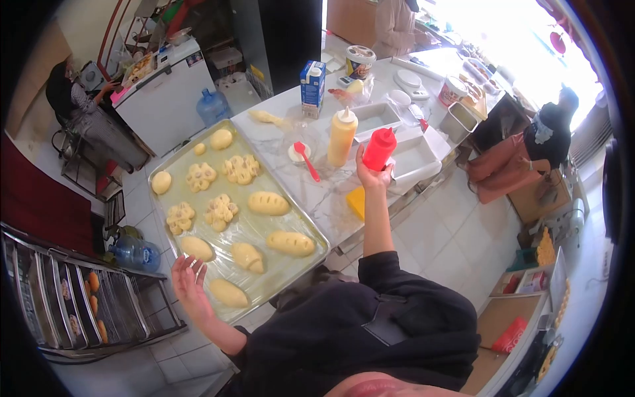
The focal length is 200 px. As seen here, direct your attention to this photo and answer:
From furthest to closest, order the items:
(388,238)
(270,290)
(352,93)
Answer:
1. (352,93)
2. (270,290)
3. (388,238)

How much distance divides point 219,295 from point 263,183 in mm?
354

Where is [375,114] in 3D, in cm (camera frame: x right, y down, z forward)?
(23.8, -28.5, 67.5)

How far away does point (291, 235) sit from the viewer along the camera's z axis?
50.7 cm

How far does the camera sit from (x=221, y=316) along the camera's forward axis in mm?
449

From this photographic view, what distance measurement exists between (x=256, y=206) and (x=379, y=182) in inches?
12.79

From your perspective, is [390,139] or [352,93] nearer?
[390,139]

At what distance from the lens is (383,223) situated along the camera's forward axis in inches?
15.85

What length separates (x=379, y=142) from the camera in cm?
43.9

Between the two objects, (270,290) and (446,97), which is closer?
(270,290)

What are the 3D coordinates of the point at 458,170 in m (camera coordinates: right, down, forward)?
(1.360, -0.206, 1.484)

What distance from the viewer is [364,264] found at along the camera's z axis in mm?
414

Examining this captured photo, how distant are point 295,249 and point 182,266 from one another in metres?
0.281

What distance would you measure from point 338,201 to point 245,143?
1.166 feet

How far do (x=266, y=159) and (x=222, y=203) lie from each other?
192 millimetres

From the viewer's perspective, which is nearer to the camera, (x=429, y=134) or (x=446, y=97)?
(x=429, y=134)

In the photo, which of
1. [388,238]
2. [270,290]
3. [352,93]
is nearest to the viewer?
[388,238]

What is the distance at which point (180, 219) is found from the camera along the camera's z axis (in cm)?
52.2

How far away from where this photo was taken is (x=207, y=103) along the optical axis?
125.8 centimetres

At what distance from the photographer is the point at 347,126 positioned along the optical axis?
0.461m

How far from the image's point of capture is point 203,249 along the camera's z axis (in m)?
0.496

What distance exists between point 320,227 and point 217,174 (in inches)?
14.18

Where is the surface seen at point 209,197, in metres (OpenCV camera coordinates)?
(-0.315, 0.012, 0.585)
